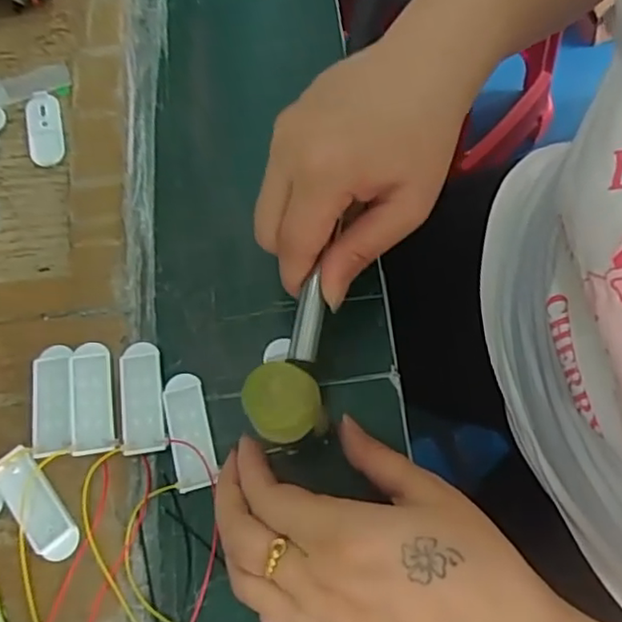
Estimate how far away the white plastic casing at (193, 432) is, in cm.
31.1
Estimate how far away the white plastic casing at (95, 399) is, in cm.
31.6
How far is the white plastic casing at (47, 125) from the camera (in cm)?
37.6
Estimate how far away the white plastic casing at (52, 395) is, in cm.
31.7
